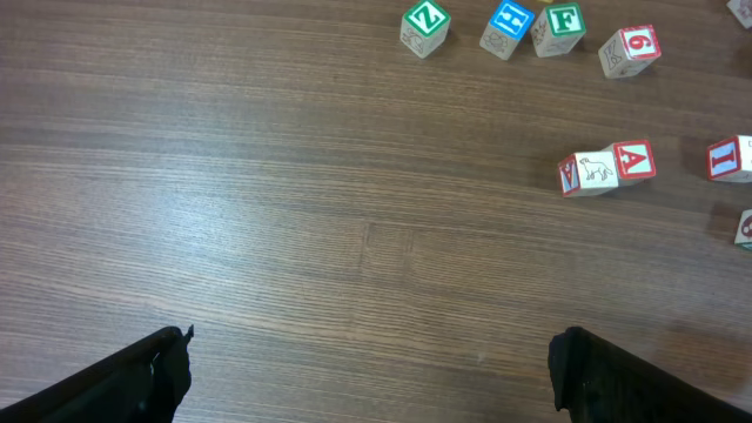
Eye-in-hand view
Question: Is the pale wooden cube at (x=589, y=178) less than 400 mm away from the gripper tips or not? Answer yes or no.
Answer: Yes.

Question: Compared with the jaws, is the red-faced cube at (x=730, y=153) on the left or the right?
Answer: That's right.

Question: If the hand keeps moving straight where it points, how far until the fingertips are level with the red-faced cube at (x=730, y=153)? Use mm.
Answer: About 220 mm.

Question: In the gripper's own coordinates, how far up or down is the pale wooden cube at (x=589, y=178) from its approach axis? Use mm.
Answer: It's 31 mm down in the gripper's frame.

